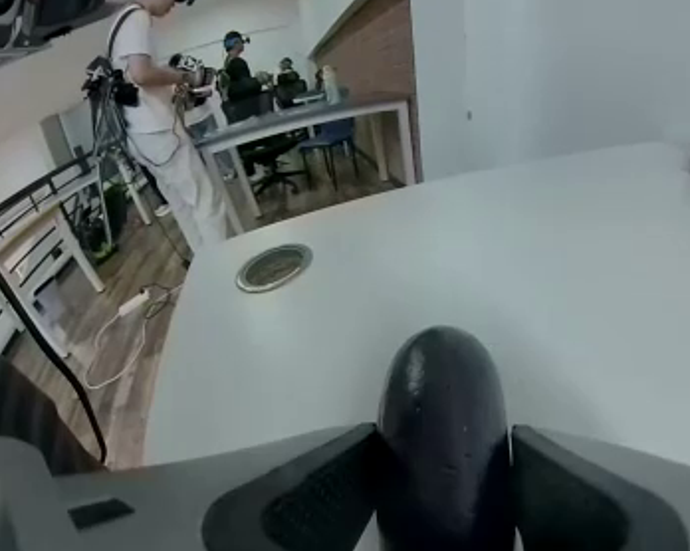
### Give a pixel on a dark purple eggplant, and its distance along the optical axis in centimetres.
column 445, row 486, 8.2 centimeters

### distance from the round grommet located at column 272, row 264 to the spot at column 383, row 431 (centimetres)?
21.3

### Can the camera see the white table right now? (yes/no)
yes

